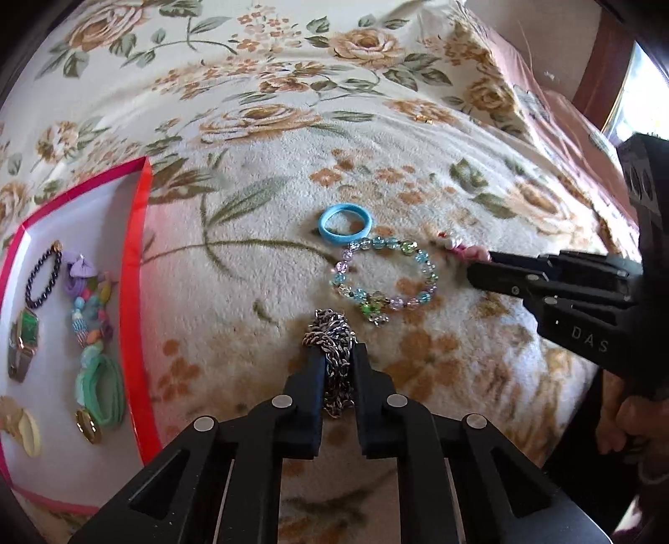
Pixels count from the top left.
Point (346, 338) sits 5 inches from the camera.
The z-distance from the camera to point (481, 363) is 5 inches.
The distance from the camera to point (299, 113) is 11 inches.
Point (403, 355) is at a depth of 5 inches.
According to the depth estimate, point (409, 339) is 5 inches from the camera.
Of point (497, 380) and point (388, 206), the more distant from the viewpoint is point (388, 206).
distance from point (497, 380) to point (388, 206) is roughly 6 inches
